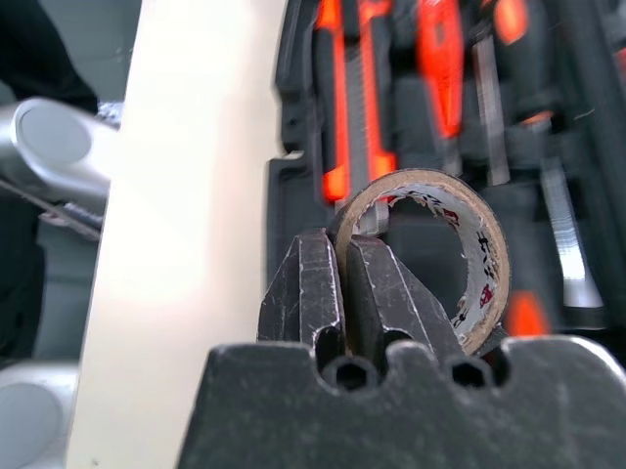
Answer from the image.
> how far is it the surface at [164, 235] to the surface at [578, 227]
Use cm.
They're about 16.7 cm apart.
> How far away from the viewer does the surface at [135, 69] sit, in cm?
Roughly 20.0 cm from the viewpoint.
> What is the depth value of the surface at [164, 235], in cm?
The camera is 16.5 cm from the surface at [164, 235].
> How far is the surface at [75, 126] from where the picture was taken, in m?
That's 0.369 m.
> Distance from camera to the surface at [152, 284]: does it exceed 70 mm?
yes
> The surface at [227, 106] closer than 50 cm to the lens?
yes
